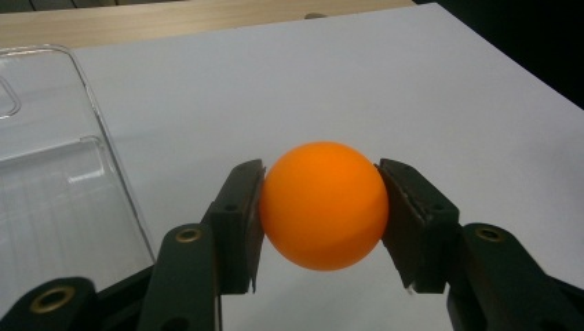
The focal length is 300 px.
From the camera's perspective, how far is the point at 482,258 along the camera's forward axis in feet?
0.189

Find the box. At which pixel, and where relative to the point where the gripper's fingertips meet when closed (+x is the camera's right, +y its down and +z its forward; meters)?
[55,171], offset (-0.172, -0.003, 0.090)

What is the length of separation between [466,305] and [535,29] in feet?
3.047

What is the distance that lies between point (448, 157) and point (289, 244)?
28.1cm

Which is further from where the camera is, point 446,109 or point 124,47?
point 446,109

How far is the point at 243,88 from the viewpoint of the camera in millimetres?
293

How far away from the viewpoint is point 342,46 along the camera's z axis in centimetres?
37.8

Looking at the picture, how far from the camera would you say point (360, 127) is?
0.300 m

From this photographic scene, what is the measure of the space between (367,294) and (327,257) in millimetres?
153

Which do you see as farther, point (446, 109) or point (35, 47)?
point (446, 109)

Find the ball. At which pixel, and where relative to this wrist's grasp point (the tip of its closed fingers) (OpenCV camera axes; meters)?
(324, 206), offset (-0.002, 0.002, -0.045)

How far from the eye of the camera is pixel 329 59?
35.4 cm

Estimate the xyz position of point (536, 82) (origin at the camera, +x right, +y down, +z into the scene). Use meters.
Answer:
(0.367, -0.125, 0.445)

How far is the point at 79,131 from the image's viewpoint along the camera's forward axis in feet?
0.737

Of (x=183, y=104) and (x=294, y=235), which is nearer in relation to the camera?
(x=294, y=235)

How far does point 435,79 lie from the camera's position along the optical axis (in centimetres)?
38.5

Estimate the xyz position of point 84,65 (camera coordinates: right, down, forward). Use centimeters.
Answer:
(-18.4, -8.9, 26.3)

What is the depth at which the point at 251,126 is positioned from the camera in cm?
26.8

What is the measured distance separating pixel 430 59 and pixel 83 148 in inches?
16.40
